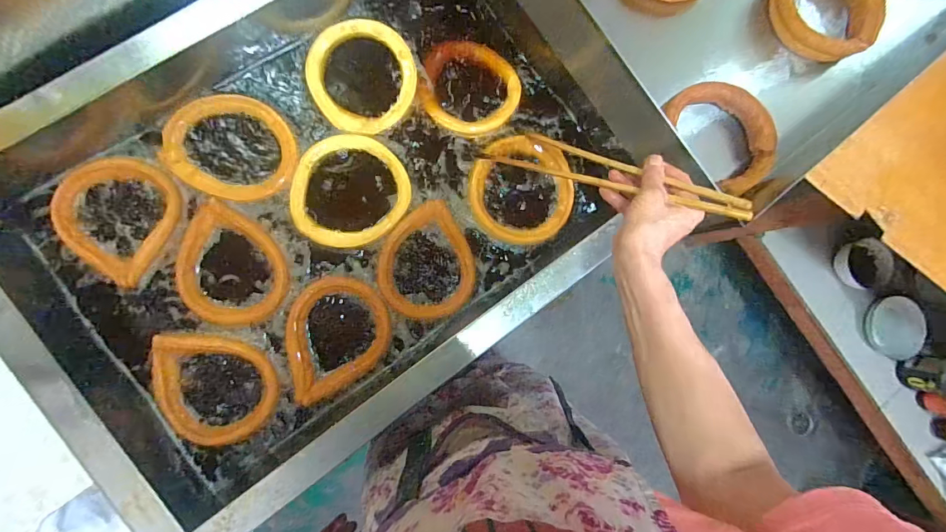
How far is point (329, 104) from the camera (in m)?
0.622
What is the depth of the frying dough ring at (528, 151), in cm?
63.3
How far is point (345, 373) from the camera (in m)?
0.575
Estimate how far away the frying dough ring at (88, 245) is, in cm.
56.1
